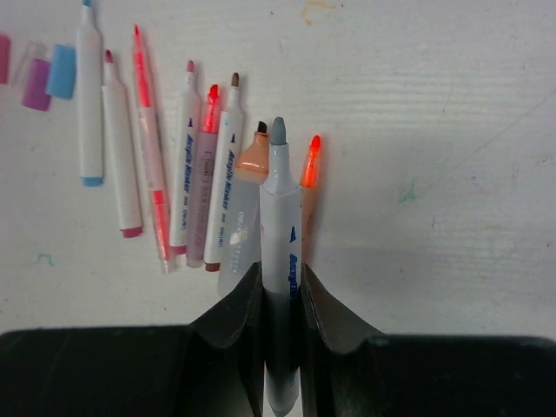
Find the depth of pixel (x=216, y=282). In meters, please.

0.214 m.

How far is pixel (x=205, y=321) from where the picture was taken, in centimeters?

8.4 cm.

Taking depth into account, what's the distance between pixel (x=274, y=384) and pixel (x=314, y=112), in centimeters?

12.7 cm.

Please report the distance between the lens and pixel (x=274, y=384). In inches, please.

4.3 in.

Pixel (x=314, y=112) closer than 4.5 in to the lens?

No.

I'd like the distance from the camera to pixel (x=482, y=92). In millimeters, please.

153 mm.

